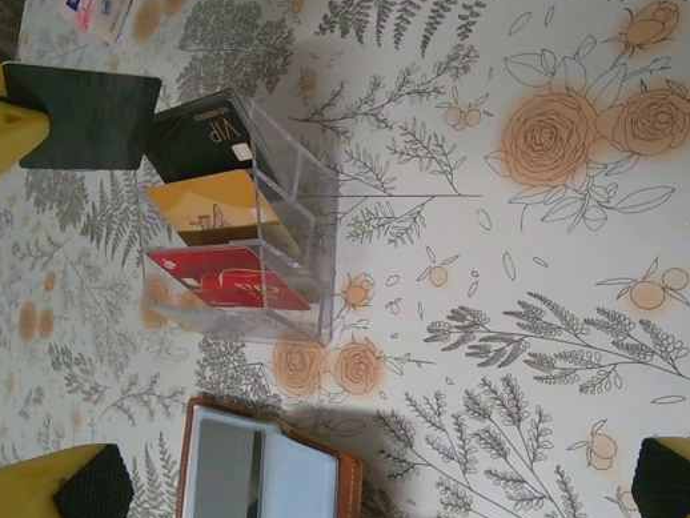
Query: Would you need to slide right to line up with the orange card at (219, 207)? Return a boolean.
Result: False
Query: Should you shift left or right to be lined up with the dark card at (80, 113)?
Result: Left.
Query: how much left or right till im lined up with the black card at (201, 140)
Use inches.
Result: 3.5 in left.
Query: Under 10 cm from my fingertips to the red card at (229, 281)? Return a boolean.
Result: False
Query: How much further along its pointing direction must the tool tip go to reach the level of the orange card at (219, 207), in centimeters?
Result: 19.2 cm.
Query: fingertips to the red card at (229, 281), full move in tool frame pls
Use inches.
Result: 3.2 in left, 2.2 in down, 7.3 in forward.
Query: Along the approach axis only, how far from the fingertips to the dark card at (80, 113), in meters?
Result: 0.154 m.
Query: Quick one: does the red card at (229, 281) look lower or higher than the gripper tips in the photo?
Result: Higher.
